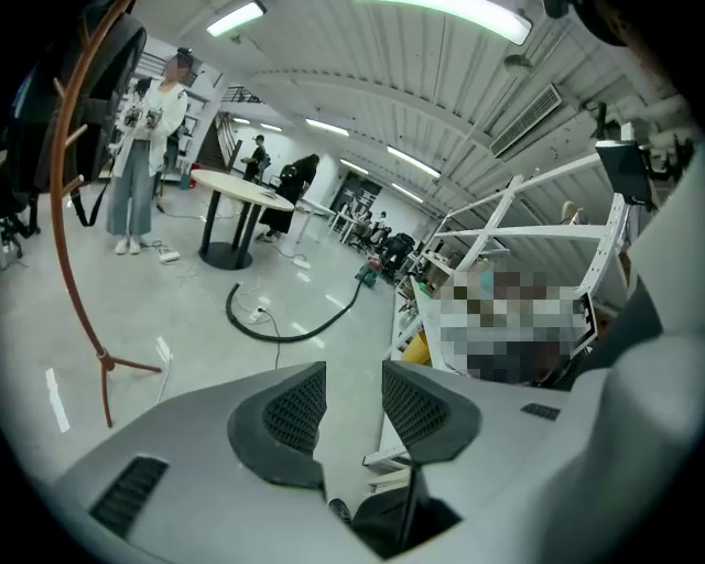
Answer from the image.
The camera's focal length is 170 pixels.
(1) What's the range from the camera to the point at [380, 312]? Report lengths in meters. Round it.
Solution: Its depth is about 2.39 m.
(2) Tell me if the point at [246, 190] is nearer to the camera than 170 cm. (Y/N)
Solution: Y
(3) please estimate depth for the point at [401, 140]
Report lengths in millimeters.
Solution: It's roughly 2953 mm from the lens.
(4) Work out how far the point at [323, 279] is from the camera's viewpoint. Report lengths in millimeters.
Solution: The depth is 2297 mm.
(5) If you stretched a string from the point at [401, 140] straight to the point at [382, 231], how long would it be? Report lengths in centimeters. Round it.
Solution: I get 243 cm.
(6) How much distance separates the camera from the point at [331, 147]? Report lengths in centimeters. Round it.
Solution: I'd estimate 502 cm.
